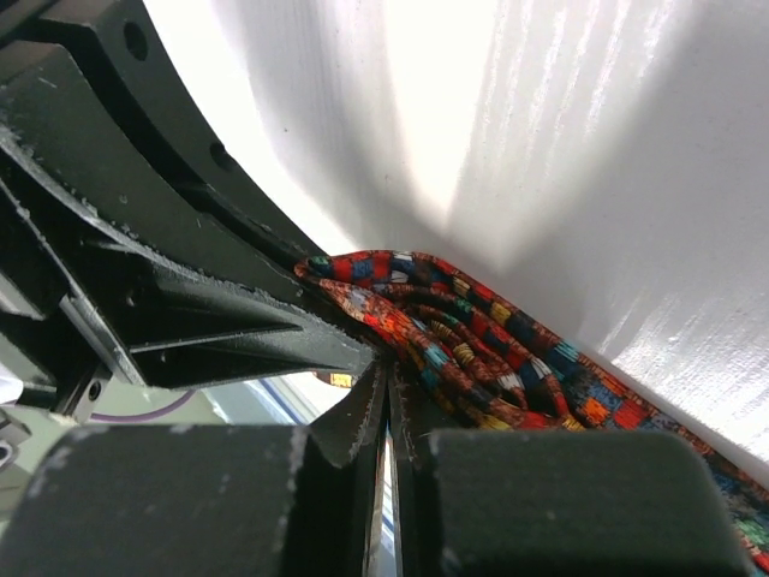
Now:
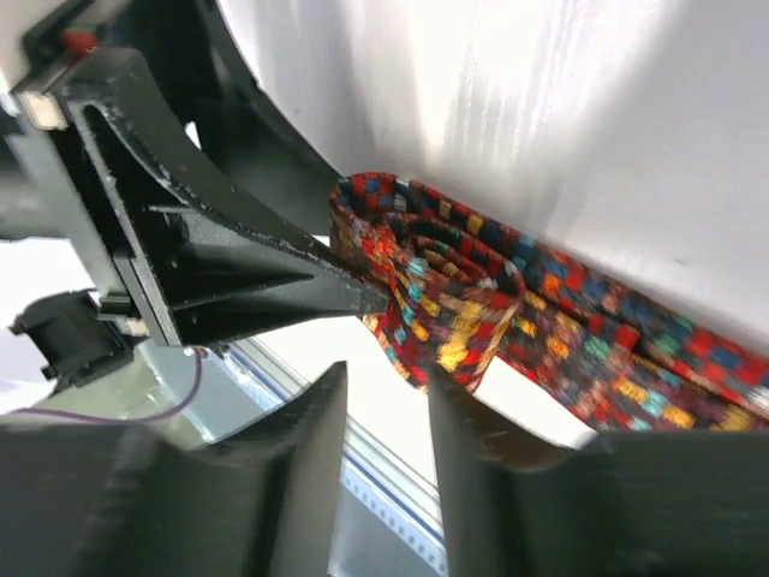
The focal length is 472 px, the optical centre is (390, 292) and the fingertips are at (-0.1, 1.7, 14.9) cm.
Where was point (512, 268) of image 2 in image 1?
[543, 369]
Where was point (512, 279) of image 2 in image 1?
[545, 384]
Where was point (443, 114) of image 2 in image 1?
[453, 174]
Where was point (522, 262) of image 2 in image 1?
[558, 374]
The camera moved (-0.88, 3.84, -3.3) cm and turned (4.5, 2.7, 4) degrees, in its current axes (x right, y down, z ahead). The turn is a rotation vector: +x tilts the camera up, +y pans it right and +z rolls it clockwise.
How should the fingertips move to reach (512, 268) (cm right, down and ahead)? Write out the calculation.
Same point in image 1: (543, 369)
Lens distortion: small
With the camera's turn undone = (543, 369) rotated by (-4.5, -2.7, -4) degrees = (527, 396)
Shift in y = 396 − 268 = 128 px
Pixels from centre = 396 − 292 = 104 px
Depth = (focal length × move down − pixels from centre × move ahead) ÷ shift = (472 × 3.84 − 104 × (-3.3)) ÷ 128 = (1812.48 − (-343.2)) ÷ 128 = 2155.68 ÷ 128 = 16.8 cm
Right of the camera = (x − centre x) × depth ÷ focal length = (512 − 390) × 16.8 ÷ 472 = 4.3 cm
Down from the camera = (y − centre y) × depth ÷ focal length = (268 − 292) × 16.8 ÷ 472 = -0.9 cm
From the fingertips = (right, down, depth) − fingertips = (4.3, -0.9, 16.8) − (-0.1, 1.7, 14.9) = (4.4, -2.6, 1.9) cm
Between the fingers? no
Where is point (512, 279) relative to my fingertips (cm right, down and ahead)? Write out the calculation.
Same point in image 1: (545, 384)
Lens distortion: small
With the camera's turn undone = (545, 384) rotated by (-4.5, -2.7, -4) degrees = (531, 411)
Shift in y = 411 − 279 = 132 px
Pixels from centre = 411 − 292 = 119 px
Depth = (focal length × move down − pixels from centre × move ahead) ÷ shift = (472 × 3.84 − 119 × (-3.3)) ÷ 132 = (1812.48 − (-392.7)) ÷ 132 = 2205.18 ÷ 132 = 16.7 cm
Right of the camera = (x − centre x) × depth ÷ focal length = (512 − 390) × 16.7 ÷ 472 = 4.3 cm
Down from the camera = (y − centre y) × depth ÷ focal length = (279 − 292) × 16.7 ÷ 472 = -0.5 cm
From the fingertips = (right, down, depth) − fingertips = (4.3, -0.5, 16.7) − (-0.1, 1.7, 14.9) = (4.4, -2.2, 1.8) cm
Between the fingers? no
